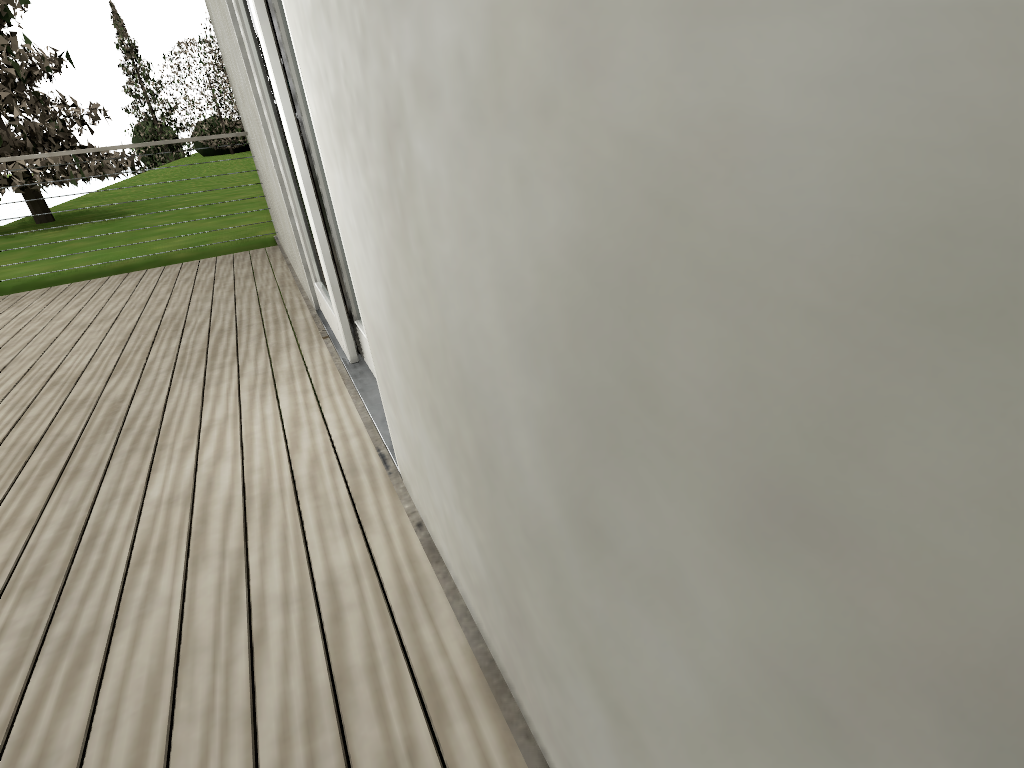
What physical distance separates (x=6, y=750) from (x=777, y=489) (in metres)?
1.389

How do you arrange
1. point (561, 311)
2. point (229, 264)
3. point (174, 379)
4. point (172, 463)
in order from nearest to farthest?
point (561, 311)
point (172, 463)
point (174, 379)
point (229, 264)

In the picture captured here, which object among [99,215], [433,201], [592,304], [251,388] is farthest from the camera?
[99,215]

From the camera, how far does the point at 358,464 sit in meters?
1.611

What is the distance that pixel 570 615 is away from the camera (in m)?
0.518

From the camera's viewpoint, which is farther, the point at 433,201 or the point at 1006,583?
the point at 433,201

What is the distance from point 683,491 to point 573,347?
119 millimetres

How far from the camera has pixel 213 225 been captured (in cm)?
670.4

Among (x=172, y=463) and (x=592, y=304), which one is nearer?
(x=592, y=304)

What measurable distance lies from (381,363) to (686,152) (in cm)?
105.6

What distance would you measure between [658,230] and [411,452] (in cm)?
101.2

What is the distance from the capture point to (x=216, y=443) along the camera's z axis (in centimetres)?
180.8

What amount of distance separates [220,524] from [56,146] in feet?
34.236

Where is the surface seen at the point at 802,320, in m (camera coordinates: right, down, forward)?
(0.107, -0.023, 0.190)

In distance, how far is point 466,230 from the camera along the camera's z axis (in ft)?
1.536

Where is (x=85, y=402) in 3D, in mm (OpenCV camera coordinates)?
(-1827, 79, 2217)

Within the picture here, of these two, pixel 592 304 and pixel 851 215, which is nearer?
pixel 851 215

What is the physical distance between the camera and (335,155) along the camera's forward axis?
954mm

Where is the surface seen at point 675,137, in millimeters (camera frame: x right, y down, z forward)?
(69, -104, 219)

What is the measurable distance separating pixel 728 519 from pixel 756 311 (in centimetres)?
11.1

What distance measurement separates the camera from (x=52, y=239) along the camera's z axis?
7.044 m

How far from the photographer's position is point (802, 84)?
0.543ft

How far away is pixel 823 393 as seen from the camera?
191 mm
